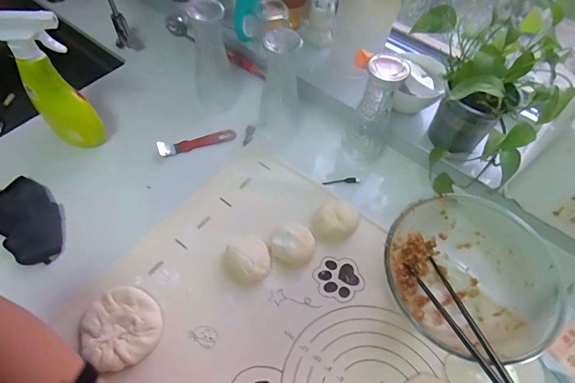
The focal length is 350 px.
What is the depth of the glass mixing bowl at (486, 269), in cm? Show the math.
Endpoints: (386, 278), (562, 278)
Actual span ≈ 22.9 cm
Span in pixels = 562 - 386 = 176 px
Distance from the camera = focal length · actual span / span in pixels = 350 · 22.9 / 176 = 45.5 cm
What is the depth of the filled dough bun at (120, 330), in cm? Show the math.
Endpoints: (120, 286), (120, 371)
Actual span ≈ 10.7 cm
Span in pixels = 371 - 286 = 85 px
Distance from the camera = focal length · actual span / span in pixels = 350 · 10.7 / 85 = 44.1 cm
